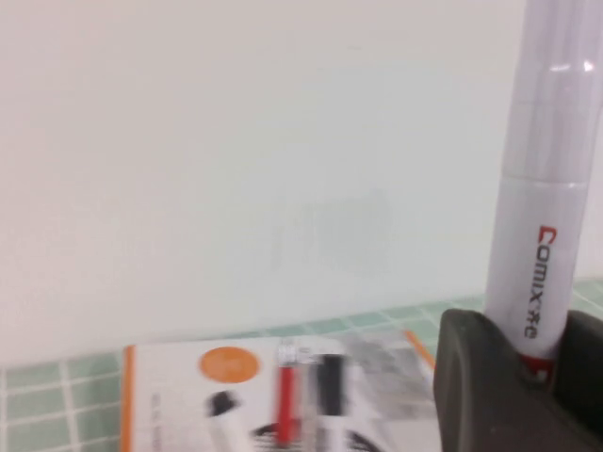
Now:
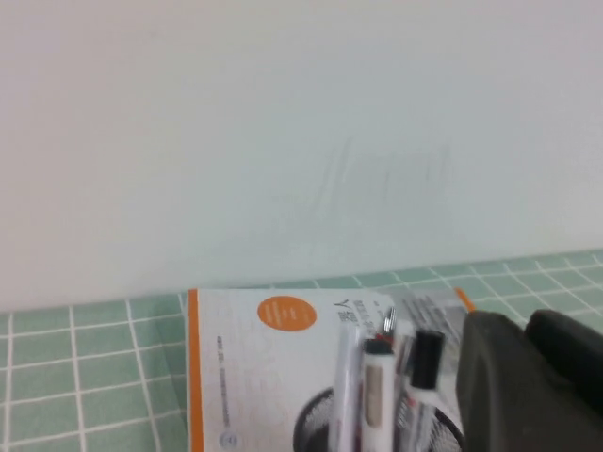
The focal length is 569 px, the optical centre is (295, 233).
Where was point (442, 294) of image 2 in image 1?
[391, 336]
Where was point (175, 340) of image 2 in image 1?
[114, 399]
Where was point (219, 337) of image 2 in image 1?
[155, 394]
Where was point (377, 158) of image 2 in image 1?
[317, 203]
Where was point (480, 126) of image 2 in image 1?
[416, 168]
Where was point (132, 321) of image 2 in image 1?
[68, 382]
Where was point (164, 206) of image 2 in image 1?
[99, 260]
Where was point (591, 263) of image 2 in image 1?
hidden
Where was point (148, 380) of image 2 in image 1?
[81, 444]
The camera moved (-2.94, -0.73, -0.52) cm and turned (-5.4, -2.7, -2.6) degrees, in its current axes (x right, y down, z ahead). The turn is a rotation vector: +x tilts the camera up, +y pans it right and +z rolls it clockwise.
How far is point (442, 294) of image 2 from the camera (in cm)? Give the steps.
In image 1: (391, 336)
Lens distortion: small
With the camera's turn undone = (391, 336) rotated by (5.4, 2.7, 2.6) degrees = (414, 287)
Disparity in x = 414 − 442 = -28 px
Pixels from centre = 414 − 295 = 119 px
Depth = (focal length × move right − pixels from centre × move ahead) / disparity = (569 × (-2.94) − 119 × (-0.52)) / (-28) = (-1672.86 − (-61.88)) / (-28) = -1610.98 / (-28) = 57.5 cm
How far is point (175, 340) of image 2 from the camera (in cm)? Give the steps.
In image 1: (114, 399)
Lens distortion: small
With the camera's turn undone = (114, 399) rotated by (5.4, 2.7, 2.6) degrees = (141, 333)
Disparity in x = 141 − 175 = -34 px
Pixels from centre = 141 − 295 = -154 px
Depth = (focal length × move right − pixels from centre × move ahead) / disparity = (569 × (-2.94) − (-154) × (-0.52)) / (-34) = (-1672.86 − 80.08) / (-34) = -1752.94 / (-34) = 51.6 cm
